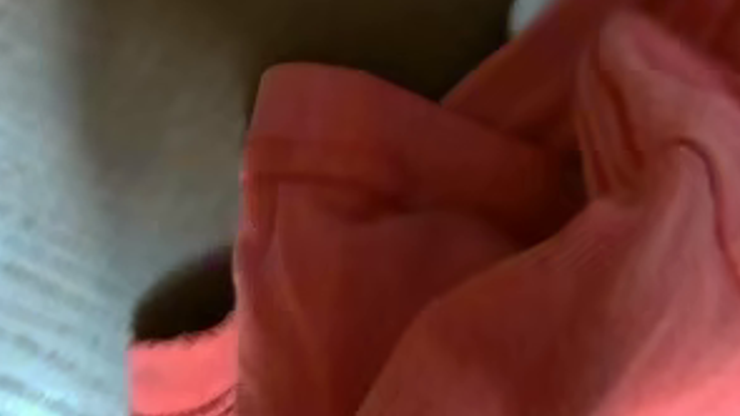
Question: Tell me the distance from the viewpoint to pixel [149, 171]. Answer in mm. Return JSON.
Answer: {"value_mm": 131}

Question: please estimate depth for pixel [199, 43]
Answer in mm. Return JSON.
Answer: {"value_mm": 127}

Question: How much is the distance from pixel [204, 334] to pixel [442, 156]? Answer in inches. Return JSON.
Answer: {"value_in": 2.0}

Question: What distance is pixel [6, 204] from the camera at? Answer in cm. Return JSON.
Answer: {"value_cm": 12.6}

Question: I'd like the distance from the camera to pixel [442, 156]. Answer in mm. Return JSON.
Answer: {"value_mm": 132}

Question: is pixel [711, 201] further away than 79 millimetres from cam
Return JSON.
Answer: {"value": true}

